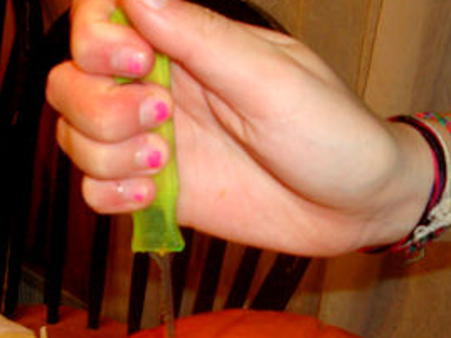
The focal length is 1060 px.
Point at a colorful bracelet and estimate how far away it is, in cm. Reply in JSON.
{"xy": [441, 185], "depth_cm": 46.5}
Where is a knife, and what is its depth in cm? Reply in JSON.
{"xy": [162, 214], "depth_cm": 37.1}
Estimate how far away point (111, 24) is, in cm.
35.4
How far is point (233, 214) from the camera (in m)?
0.458
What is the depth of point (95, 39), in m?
0.353
